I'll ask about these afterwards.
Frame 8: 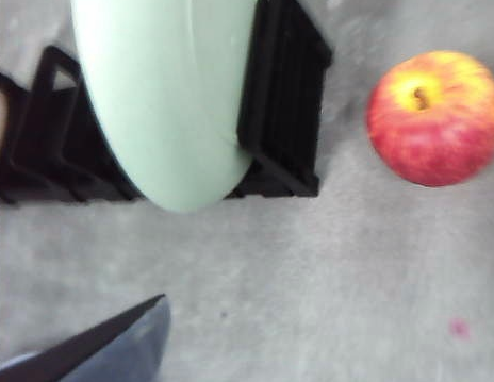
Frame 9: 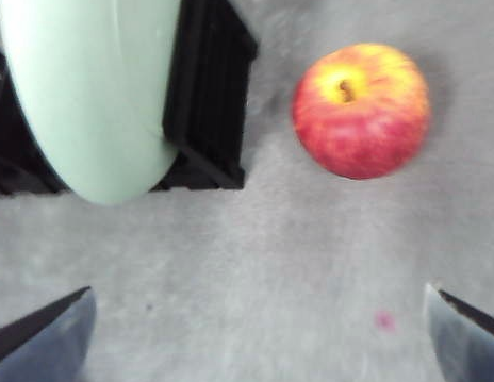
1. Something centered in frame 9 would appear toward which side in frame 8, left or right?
right
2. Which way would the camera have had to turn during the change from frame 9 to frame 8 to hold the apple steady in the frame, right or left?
right
